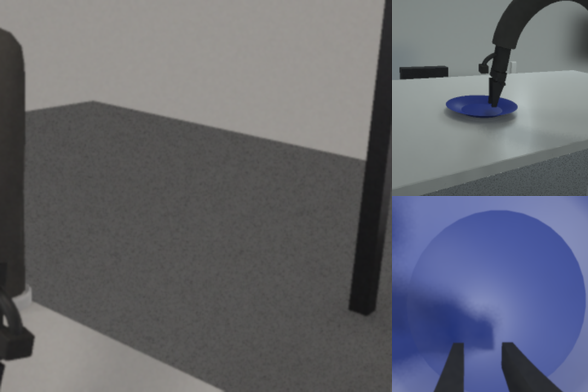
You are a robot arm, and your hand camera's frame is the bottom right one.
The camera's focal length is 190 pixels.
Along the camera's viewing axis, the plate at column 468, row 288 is 0.13 m out.
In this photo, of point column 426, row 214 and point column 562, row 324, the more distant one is point column 562, row 324.
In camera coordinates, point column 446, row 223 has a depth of 0.12 m.
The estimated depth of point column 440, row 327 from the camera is 0.13 m.
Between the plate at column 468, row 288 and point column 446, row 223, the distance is 0.05 m.
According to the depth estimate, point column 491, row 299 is 0.13 m from the camera.
